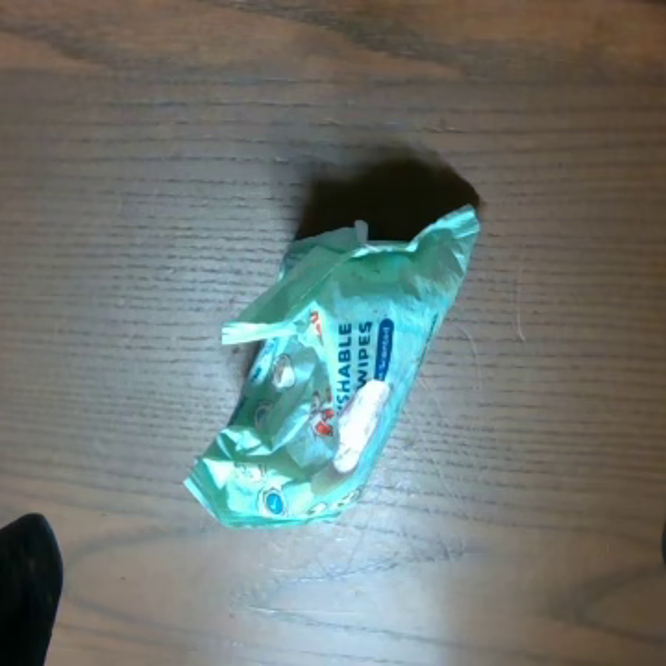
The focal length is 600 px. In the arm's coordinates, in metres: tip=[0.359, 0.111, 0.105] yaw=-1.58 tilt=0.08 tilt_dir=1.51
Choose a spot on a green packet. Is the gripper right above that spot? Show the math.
Green packet: pixel (345, 317)
Going straight down, the gripper lands at: (364, 353)
Offset right in the image ≈ -0.005 m
Offset up in the image ≈ 0.010 m
Image right, in the arm's axes = (cos(yaw), sin(yaw)) = (cos(-1.58), sin(-1.58)) = (-0.009, -1.000)
Image up, in the arm's axes = (-sin(yaw), cos(yaw)) = (1.000, -0.009)
Move = offset right × image right + offset up × image up = -0.005 × (-0.009, -1.000) + 0.010 × (1.000, -0.009) = (0.010, 0.005) m
New position = tip + move = (0.359, 0.111) + (0.010, 0.005) = (0.369, 0.116) m
Distance to move = √(0.010² + 0.005²) = 0.011 m
Lined up (within 0.02 m)? 0.011 < 0.02, so yes
